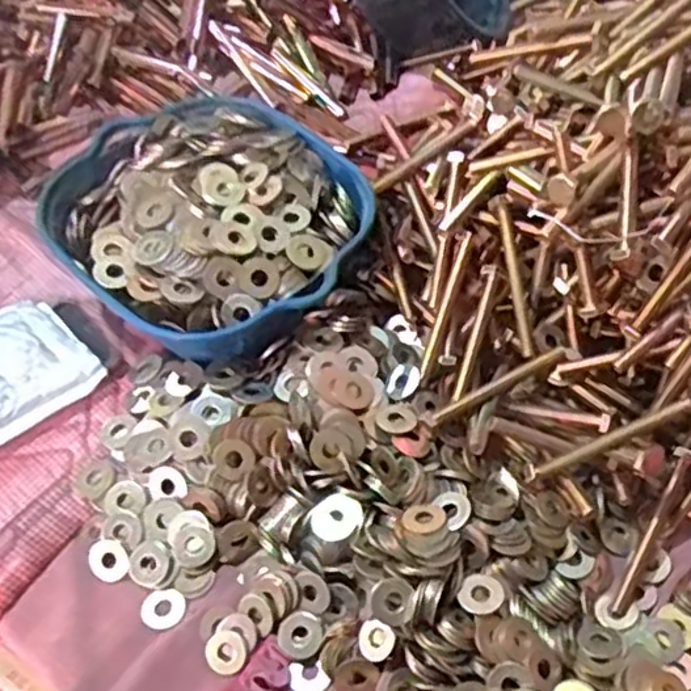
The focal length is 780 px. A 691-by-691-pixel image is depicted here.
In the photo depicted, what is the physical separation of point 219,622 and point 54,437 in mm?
162

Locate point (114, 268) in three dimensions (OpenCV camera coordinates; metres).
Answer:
(-0.137, -0.043, 0.512)

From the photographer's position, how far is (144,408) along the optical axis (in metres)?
0.52

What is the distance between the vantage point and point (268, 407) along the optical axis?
49.1 cm

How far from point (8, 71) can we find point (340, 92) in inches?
10.23

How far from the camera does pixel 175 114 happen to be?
0.60m

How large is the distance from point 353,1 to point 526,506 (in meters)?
0.48

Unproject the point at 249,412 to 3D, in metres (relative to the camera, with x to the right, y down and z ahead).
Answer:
(-0.056, 0.043, 0.486)

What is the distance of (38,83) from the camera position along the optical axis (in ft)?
2.27

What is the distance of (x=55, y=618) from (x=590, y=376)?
1.151 feet

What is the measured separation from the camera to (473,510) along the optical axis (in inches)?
17.11

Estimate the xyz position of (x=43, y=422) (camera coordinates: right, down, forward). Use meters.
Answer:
(-0.185, 0.052, 0.515)

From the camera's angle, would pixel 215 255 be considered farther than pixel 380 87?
No

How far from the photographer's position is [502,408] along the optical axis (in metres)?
0.48

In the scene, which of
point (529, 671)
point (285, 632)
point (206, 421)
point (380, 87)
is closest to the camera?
point (529, 671)

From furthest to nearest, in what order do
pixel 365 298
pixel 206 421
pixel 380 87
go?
pixel 380 87, pixel 365 298, pixel 206 421

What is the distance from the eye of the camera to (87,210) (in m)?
0.56

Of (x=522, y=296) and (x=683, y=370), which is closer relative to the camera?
(x=683, y=370)

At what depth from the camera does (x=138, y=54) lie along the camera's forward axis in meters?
0.73

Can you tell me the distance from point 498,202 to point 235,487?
24.5 cm

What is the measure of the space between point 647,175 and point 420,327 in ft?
0.59

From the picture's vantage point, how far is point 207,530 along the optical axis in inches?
18.41

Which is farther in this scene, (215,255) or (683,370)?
(215,255)
